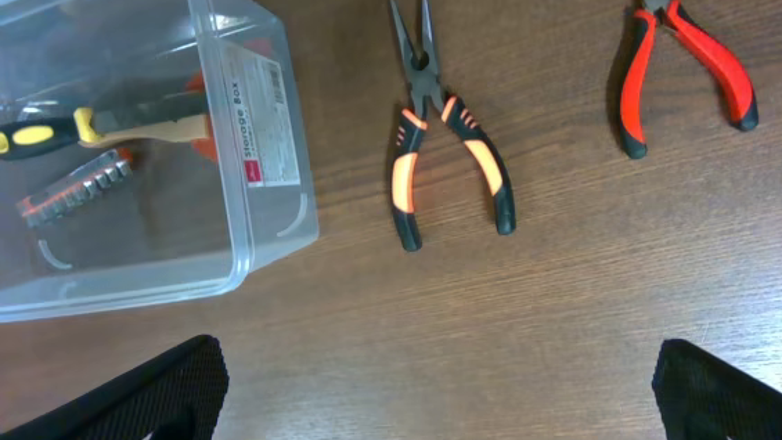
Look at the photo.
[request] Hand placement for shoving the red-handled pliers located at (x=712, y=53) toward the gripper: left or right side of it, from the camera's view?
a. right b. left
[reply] a
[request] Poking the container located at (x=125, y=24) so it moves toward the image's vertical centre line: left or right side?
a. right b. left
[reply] b
